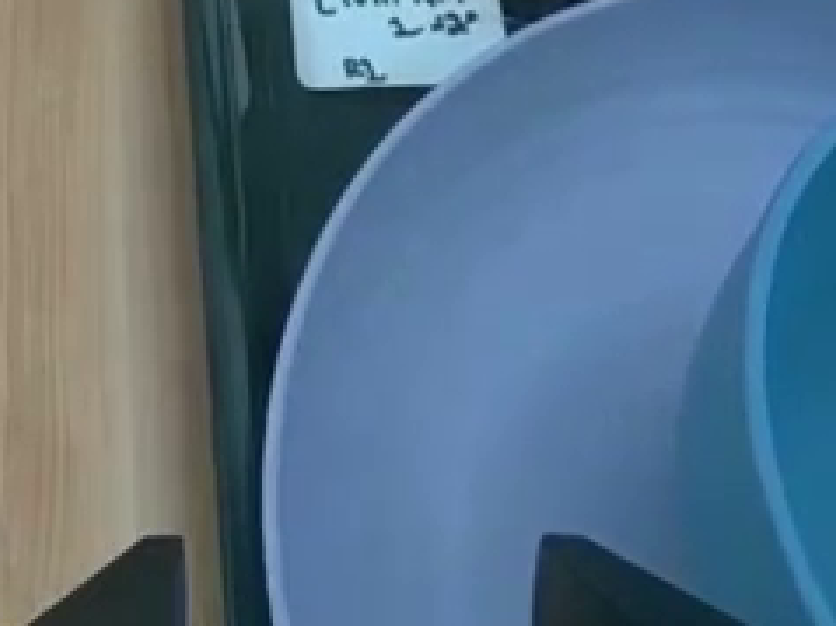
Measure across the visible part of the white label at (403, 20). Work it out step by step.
True size ≈ 5.0 cm
Edge pixels: (290, 27), (500, 15)
Apparent size = √((500 − 290)² + (27 − 15)²) = 210 px
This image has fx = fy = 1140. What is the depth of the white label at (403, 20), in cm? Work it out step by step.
Distance from the camera = focal length × true size ÷ apparent size = 1140 × 5.0 ÷ 210 = 27.1 cm
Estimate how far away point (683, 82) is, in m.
0.248
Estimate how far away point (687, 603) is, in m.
0.089
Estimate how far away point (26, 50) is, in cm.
25.8
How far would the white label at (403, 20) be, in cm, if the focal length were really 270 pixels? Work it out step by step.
Distance from the camera = focal length × true size ÷ apparent size = 270 × 5.0 ÷ 210 = 6.4 cm
